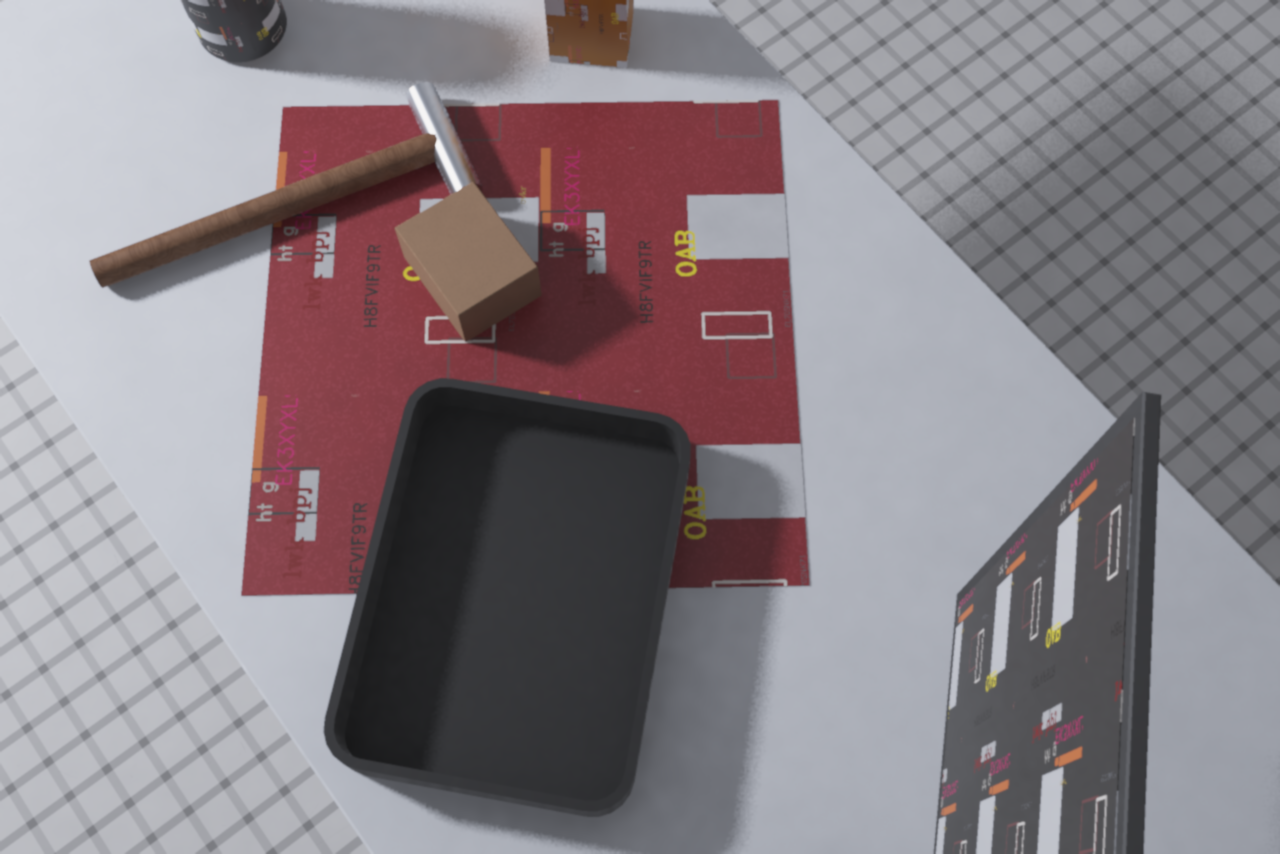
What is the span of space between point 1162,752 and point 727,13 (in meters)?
1.33

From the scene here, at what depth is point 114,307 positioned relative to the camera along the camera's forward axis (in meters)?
1.14

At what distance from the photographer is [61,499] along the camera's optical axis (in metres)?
1.74

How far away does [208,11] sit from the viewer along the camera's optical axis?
3.768 feet

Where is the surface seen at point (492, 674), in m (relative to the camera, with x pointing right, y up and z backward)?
(-0.110, -0.185, -1.026)

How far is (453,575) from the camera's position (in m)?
1.05

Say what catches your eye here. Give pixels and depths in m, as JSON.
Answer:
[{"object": "box", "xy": [469, 261], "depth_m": 1.093}, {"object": "tray", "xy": [512, 598], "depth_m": 1.047}]

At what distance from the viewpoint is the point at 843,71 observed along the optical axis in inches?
77.77

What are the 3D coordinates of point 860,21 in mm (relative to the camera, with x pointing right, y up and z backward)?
(322, 591, -2006)

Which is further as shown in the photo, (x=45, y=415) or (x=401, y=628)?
(x=45, y=415)

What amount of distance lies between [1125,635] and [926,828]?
1.585 ft

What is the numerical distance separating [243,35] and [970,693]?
2.675 feet

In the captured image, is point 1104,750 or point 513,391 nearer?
point 1104,750

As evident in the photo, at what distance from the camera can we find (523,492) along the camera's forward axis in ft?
3.53

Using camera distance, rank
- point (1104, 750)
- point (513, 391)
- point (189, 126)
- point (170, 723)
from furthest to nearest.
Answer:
point (170, 723), point (189, 126), point (513, 391), point (1104, 750)

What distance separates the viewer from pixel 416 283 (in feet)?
3.75

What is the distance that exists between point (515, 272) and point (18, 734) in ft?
3.20

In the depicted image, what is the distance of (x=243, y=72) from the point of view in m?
1.22
